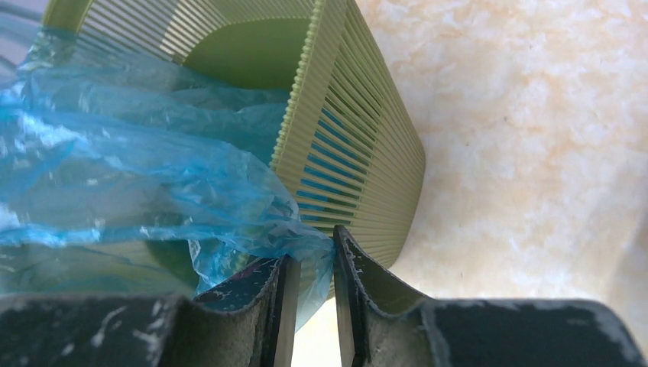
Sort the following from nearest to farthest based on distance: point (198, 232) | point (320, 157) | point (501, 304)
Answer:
1. point (501, 304)
2. point (198, 232)
3. point (320, 157)

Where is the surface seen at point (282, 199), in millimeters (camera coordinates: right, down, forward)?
(-14, 5, 114)

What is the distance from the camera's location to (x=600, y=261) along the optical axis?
304 millimetres

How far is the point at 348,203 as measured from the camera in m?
0.209

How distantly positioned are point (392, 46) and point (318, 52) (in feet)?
1.085

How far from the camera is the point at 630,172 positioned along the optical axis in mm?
304

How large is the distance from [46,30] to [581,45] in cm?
47.7

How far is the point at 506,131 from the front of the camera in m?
0.358

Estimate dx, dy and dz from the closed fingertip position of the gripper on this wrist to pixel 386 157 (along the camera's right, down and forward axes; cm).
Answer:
(5.1, -4.1, 10.0)

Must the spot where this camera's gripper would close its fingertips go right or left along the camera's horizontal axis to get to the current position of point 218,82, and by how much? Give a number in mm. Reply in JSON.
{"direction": "left", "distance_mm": 91}

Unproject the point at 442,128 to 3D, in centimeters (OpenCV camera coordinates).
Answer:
(14.0, -6.7, 38.9)

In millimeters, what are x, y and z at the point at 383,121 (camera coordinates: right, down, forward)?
(41, -45, 229)

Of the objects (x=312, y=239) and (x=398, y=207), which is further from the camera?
(x=398, y=207)

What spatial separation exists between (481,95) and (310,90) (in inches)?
11.88

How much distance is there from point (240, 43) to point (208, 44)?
0.085 feet

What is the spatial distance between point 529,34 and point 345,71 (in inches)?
12.15

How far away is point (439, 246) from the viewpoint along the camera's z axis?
1.217ft

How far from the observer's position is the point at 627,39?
1.055 feet

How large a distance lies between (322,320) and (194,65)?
1.073 ft

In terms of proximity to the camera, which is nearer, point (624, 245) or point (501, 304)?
point (501, 304)

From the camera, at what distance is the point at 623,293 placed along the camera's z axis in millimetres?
294

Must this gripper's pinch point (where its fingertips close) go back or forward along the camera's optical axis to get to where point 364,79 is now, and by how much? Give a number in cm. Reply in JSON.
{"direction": "forward", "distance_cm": 4.1}

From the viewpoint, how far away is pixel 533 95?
13.82 inches

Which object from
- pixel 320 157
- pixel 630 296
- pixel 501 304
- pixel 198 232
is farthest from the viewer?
pixel 630 296

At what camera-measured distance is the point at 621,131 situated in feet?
1.024

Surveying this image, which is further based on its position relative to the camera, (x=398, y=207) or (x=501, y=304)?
(x=398, y=207)

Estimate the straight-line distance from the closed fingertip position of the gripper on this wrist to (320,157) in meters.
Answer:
0.040
